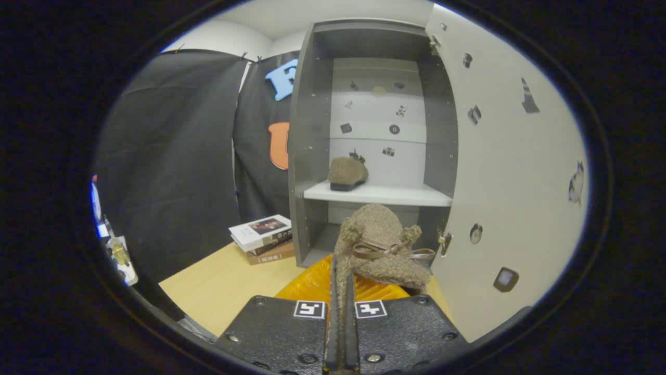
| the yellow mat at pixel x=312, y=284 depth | 4 in |
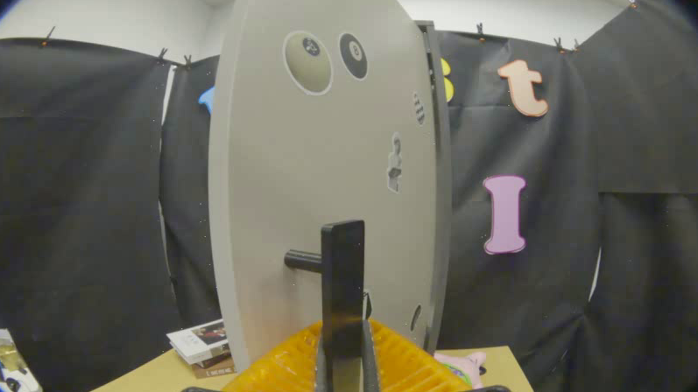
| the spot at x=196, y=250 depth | 46 in |
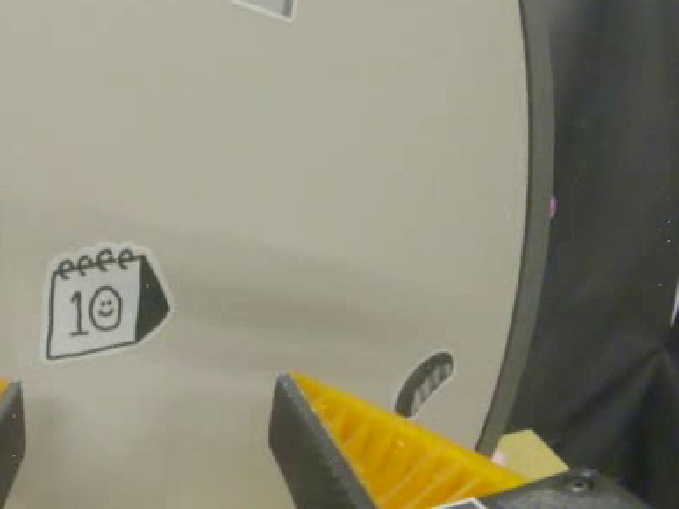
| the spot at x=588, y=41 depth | 34 in |
